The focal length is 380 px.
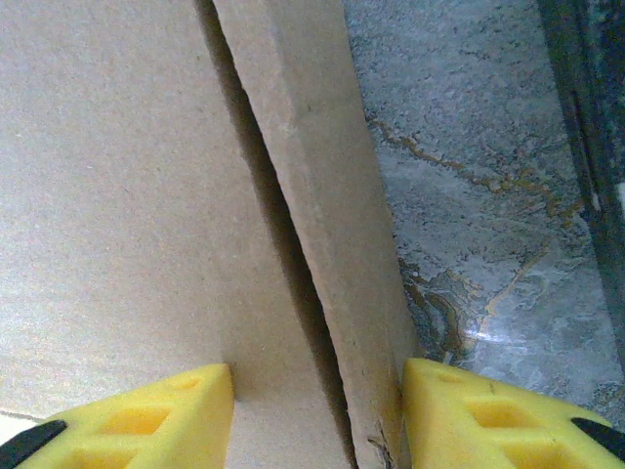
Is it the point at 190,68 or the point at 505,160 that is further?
the point at 505,160

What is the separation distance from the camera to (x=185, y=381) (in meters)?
0.08

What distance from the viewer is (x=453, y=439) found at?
6.2 cm

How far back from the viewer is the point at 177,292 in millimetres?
105

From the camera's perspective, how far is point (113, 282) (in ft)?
0.38

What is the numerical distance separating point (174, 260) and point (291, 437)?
6.3cm

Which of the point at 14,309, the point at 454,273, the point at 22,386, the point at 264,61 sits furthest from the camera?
the point at 22,386

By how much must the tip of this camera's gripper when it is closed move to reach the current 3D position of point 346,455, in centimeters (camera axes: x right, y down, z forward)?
(0.8, 2.7, 1.4)

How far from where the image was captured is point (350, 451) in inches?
4.19

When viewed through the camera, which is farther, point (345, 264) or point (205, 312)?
point (205, 312)

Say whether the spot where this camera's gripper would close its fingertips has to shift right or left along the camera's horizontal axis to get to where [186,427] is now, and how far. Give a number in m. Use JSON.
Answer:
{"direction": "left", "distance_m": 0.023}

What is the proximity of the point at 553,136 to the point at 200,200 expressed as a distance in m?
0.08

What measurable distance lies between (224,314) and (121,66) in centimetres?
6.3

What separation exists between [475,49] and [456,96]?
1.1 centimetres

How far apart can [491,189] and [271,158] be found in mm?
61

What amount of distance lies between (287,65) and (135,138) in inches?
1.64

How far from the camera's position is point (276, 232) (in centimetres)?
8.4

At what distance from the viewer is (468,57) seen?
0.297ft

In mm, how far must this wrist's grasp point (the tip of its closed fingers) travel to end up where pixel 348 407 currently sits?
11

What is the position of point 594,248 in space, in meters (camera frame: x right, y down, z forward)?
(0.071, 0.003, 0.096)

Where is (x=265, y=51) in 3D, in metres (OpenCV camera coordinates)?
(-0.008, -0.032, 0.065)

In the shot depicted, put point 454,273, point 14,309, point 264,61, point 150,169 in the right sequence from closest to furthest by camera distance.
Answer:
point 264,61 → point 150,169 → point 454,273 → point 14,309

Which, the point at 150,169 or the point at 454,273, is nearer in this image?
the point at 150,169

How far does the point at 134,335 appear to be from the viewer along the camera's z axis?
0.402 feet

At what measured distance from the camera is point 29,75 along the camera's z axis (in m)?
0.09

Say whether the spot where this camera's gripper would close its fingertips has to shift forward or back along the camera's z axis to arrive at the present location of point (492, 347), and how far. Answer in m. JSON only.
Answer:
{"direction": "forward", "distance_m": 0.025}

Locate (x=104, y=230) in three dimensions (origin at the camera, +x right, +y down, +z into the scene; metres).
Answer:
(-0.058, -0.001, 0.105)
